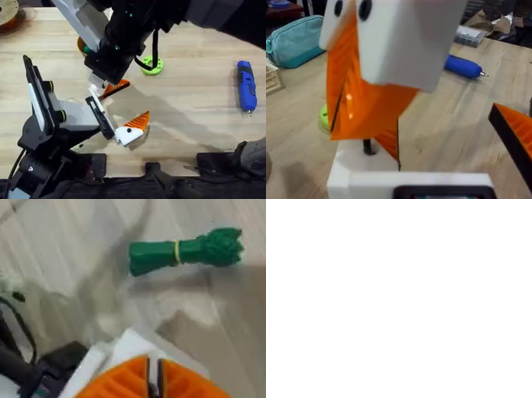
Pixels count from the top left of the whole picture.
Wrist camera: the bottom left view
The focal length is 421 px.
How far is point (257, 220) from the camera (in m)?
0.364
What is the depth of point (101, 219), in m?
0.388
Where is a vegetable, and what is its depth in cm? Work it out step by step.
Position in the image: (185, 250)
Endpoints: (128, 257), (242, 245)
Size in the image = √((242 - 128)² + (257 - 245)²) = 115 px
True size ≈ 9.7 cm
Distance = focal length · true size / size in the image = 421 · 9.7 / 115 = 35.5 cm
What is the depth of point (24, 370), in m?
0.229
